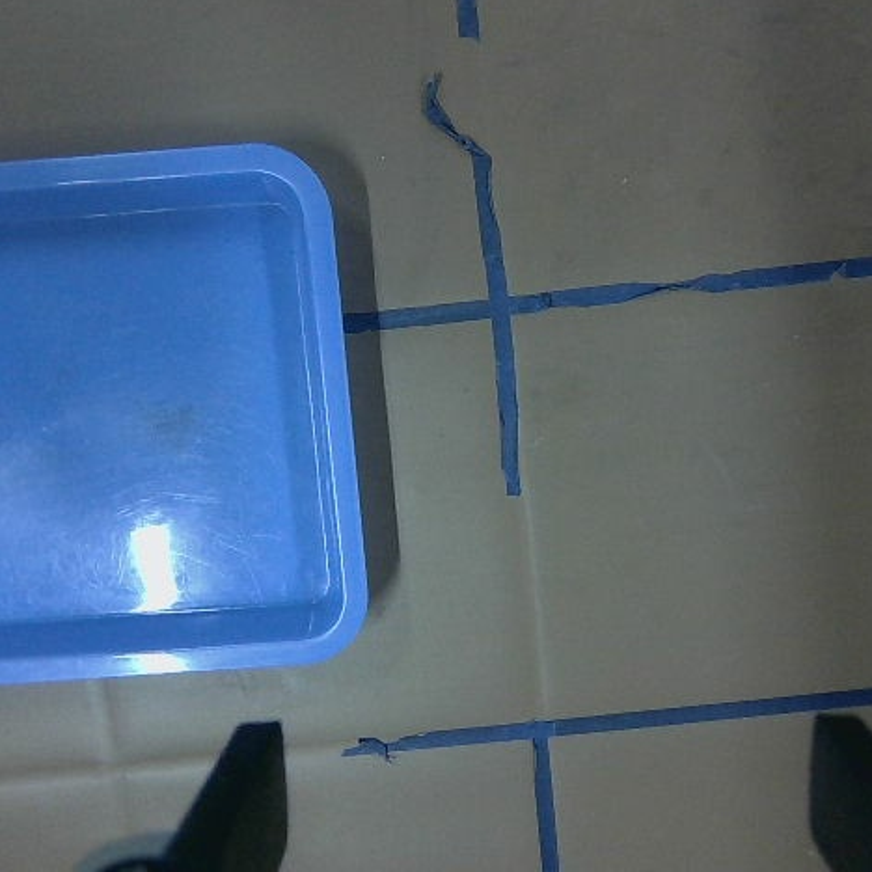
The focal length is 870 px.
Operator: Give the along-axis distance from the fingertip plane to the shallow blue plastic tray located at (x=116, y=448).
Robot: 31.0 centimetres.
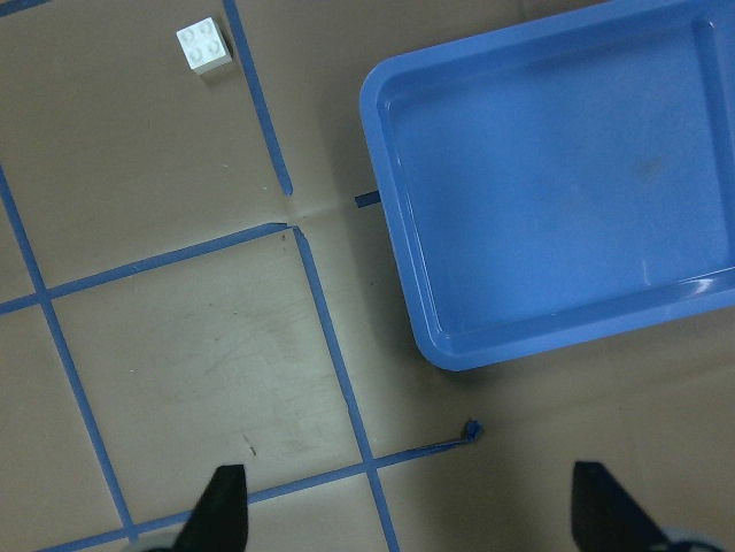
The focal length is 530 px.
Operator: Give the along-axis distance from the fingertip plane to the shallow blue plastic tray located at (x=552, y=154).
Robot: 32.1 centimetres.
